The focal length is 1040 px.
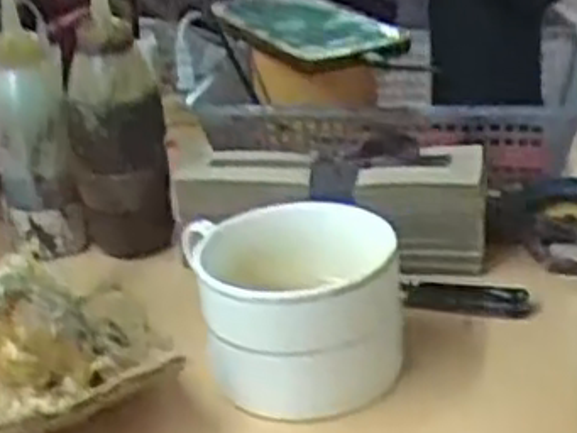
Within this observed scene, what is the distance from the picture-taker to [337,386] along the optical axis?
1.409 ft

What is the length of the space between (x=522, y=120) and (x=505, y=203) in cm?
4.7

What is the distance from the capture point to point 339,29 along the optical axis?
64.9cm

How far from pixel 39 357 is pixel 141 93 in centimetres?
18.6

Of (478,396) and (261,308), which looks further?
(478,396)

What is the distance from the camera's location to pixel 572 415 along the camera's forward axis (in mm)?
466

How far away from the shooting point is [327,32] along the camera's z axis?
0.65m

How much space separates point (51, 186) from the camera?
22.27 inches

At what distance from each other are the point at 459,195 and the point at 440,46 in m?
0.33

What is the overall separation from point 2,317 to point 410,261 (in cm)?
22.2

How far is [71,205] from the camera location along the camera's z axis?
0.57 meters

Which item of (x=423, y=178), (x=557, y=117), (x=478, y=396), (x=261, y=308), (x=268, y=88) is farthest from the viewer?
(x=268, y=88)

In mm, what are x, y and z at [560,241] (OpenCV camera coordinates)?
(142, 13, 541)

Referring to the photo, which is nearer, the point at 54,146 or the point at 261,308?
the point at 261,308

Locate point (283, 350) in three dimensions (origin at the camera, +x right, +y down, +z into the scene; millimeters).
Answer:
(-2, 54, 415)

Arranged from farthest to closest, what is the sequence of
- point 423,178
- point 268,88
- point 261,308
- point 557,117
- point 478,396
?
point 268,88
point 557,117
point 423,178
point 478,396
point 261,308

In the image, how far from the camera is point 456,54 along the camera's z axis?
0.82 metres

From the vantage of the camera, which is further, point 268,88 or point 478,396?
point 268,88

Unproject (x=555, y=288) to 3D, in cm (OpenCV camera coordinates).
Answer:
(13.0, 3.5, 50.6)

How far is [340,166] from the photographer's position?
21.39 inches

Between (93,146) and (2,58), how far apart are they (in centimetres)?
6.5

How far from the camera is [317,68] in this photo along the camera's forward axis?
2.034 feet

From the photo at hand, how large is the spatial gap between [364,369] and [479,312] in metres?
0.09
